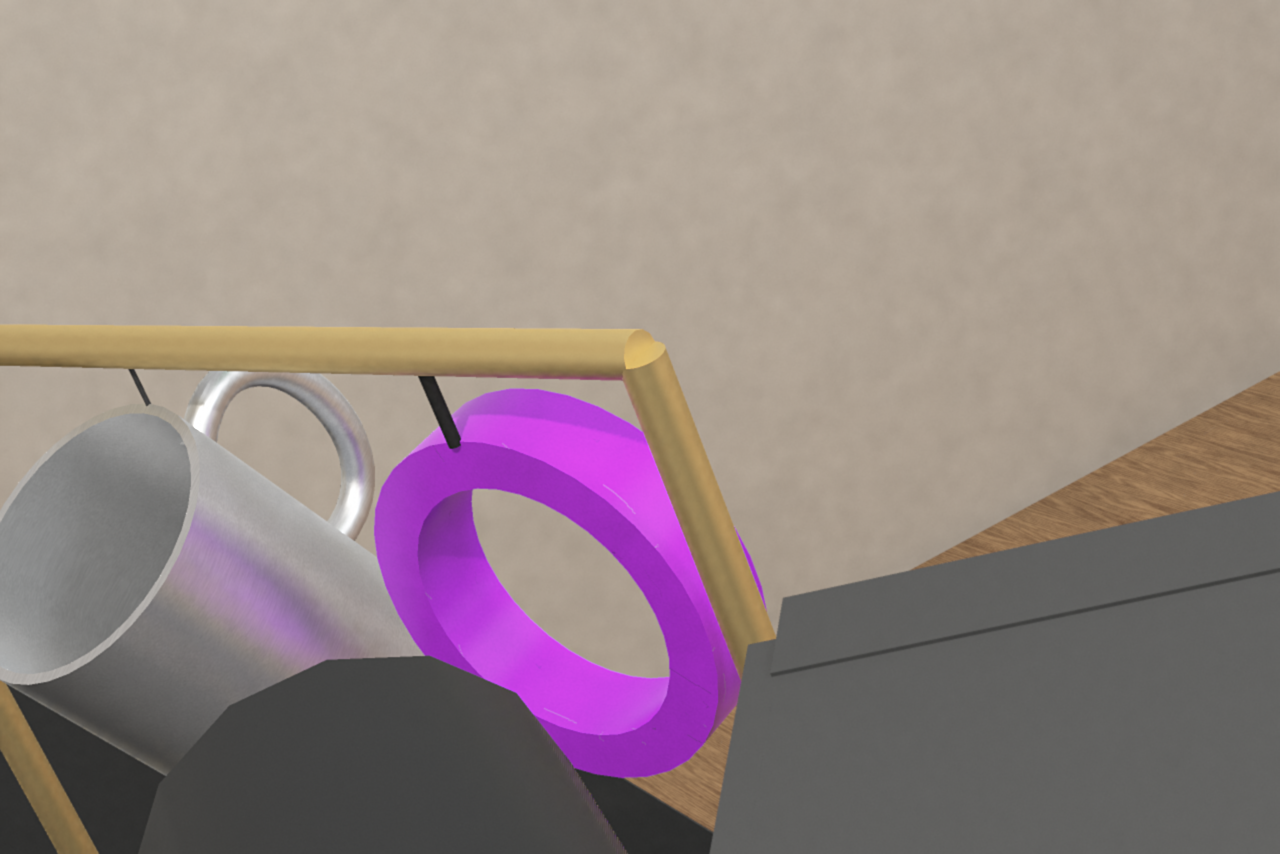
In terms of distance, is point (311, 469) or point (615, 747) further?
point (311, 469)

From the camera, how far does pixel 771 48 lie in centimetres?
276.7

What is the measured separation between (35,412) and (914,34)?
1008 mm

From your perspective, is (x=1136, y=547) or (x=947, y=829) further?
(x=1136, y=547)

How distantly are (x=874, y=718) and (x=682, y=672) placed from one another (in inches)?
14.54

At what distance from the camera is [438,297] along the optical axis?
2717 mm

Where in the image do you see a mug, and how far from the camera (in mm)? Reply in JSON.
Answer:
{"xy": [218, 585], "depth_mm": 672}

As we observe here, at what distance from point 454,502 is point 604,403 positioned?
215.1cm

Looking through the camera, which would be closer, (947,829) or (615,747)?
(947,829)

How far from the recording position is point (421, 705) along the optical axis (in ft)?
1.377

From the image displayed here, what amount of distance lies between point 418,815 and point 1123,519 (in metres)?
2.657

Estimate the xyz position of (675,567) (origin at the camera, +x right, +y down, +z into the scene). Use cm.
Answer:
(0.8, 3.3, 61.9)

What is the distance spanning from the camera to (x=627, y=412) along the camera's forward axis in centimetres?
284.0

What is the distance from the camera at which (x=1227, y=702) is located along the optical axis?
252 millimetres

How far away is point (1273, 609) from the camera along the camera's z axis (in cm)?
26.2

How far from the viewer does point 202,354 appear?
2.185 ft

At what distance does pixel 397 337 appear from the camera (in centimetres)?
62.2

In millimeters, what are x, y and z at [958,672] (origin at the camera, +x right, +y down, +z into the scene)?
(33, 25, 271)
